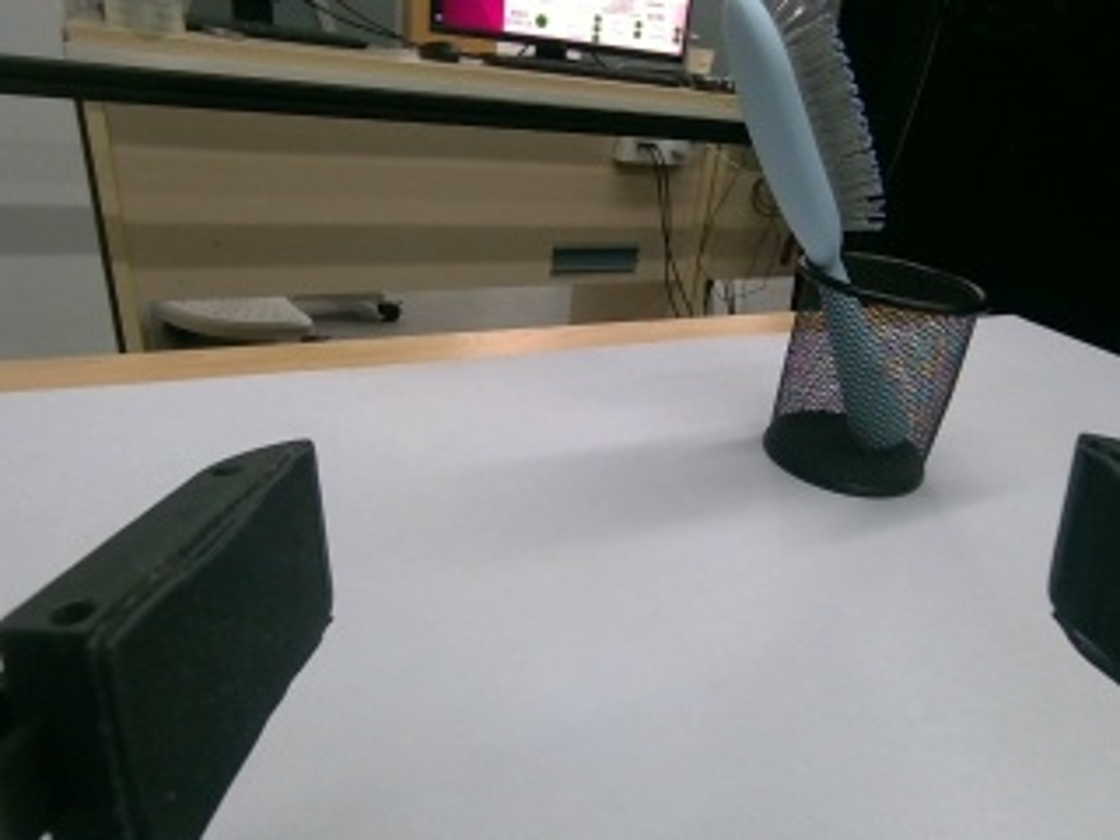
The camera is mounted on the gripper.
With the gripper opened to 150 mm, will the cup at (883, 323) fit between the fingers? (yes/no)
yes

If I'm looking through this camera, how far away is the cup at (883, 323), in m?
Seen from the camera, the cup at (883, 323) lies at a depth of 0.328 m.

